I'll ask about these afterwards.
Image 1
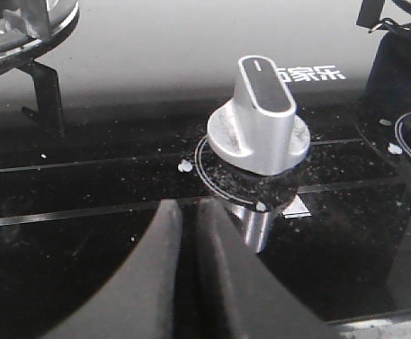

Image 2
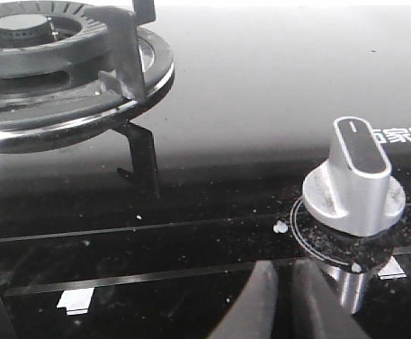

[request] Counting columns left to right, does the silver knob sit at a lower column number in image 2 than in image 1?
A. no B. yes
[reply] A.
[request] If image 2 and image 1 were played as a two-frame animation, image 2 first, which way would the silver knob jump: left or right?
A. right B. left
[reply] B.
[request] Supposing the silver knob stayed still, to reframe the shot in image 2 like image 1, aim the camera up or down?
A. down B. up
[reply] A.
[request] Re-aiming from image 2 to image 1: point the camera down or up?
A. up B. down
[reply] B.
